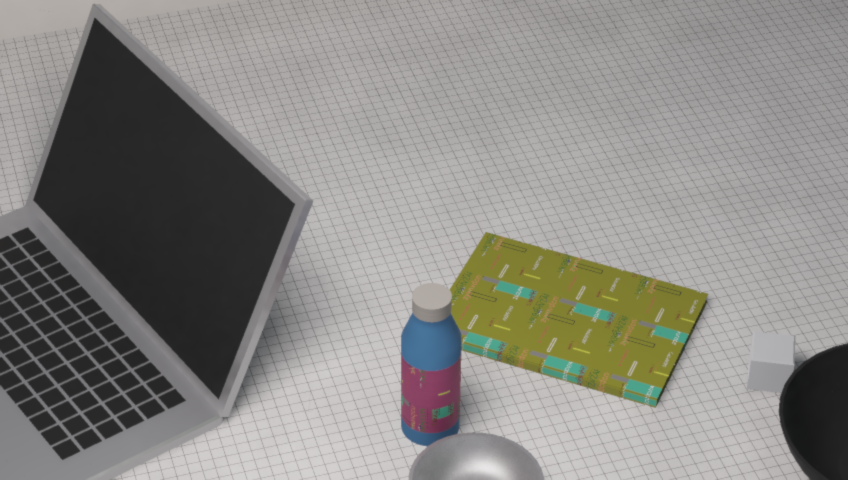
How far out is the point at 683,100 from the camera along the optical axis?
6.665 feet

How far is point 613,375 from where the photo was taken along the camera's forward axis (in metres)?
1.732

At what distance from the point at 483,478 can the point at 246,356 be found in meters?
0.207

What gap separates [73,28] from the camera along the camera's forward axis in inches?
83.29

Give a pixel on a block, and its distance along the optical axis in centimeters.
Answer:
(770,361), 171.0 centimeters

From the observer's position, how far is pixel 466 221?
1893 millimetres

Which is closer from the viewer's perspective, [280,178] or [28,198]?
[280,178]

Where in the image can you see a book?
(573,318)

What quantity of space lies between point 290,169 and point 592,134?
0.283m

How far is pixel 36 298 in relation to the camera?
5.881 ft

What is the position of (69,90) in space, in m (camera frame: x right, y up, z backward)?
(-0.304, 0.128, -1.838)

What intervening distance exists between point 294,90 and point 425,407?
487 millimetres

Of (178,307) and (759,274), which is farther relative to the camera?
(759,274)

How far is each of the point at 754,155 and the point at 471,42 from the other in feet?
1.024

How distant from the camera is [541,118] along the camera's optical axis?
2.009 meters

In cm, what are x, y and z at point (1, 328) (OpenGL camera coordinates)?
(-34.8, -7.3, -176.4)

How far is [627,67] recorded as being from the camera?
2072 mm

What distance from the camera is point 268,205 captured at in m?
1.645

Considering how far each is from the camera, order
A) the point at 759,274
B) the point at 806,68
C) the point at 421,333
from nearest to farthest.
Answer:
the point at 421,333 → the point at 759,274 → the point at 806,68
